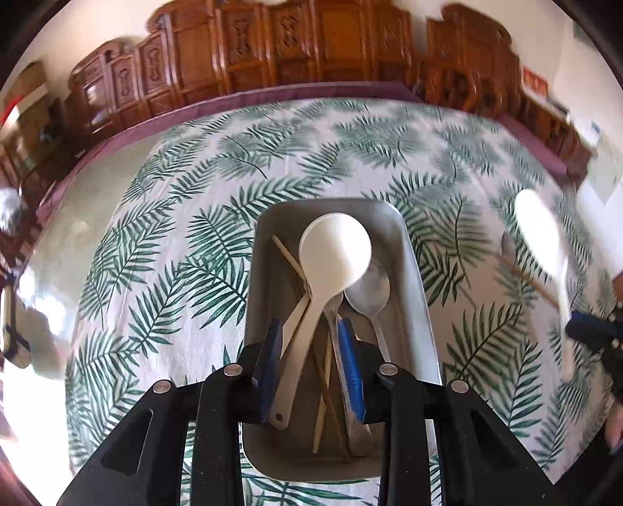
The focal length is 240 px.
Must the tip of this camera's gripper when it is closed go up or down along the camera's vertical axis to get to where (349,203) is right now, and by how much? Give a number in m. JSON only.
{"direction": "up", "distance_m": 0.088}

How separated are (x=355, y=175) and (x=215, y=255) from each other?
8.01 inches

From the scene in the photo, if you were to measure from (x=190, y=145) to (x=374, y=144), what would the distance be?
34.4 cm

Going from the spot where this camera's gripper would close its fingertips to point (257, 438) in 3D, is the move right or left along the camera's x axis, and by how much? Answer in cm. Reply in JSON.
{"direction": "left", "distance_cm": 3.3}

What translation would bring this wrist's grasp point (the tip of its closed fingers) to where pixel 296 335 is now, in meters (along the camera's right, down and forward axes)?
(-0.009, 0.013, 0.027)

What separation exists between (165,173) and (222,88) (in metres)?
0.89

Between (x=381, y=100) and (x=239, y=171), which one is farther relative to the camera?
(x=381, y=100)

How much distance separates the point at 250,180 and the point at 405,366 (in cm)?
28.6

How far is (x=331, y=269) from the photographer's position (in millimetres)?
185

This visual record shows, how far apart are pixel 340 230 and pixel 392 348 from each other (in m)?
0.11

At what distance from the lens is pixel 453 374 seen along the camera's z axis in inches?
6.49

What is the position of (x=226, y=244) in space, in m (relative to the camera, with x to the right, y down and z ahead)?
(-0.091, -0.022, 0.247)

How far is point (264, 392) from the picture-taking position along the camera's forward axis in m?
0.07

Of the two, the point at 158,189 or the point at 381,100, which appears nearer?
the point at 158,189

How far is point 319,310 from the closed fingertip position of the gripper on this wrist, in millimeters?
42

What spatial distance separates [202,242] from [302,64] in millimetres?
1066

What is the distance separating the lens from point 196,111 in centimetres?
78.7

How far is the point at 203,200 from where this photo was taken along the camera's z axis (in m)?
0.29

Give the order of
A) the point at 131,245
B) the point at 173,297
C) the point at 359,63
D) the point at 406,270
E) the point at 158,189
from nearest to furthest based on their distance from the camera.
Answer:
the point at 406,270 → the point at 173,297 → the point at 131,245 → the point at 158,189 → the point at 359,63

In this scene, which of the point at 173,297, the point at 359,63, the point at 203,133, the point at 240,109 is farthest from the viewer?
the point at 359,63

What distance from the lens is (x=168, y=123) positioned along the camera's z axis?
767 mm

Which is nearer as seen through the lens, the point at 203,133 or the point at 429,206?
the point at 429,206

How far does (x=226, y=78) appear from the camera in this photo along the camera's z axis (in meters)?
0.83

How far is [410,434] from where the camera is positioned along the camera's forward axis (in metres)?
0.05

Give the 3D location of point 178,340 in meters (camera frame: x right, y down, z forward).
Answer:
(-0.123, 0.070, 0.191)

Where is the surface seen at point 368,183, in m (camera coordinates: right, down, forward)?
(0.075, -0.106, 0.291)

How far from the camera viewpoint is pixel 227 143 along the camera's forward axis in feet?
1.22
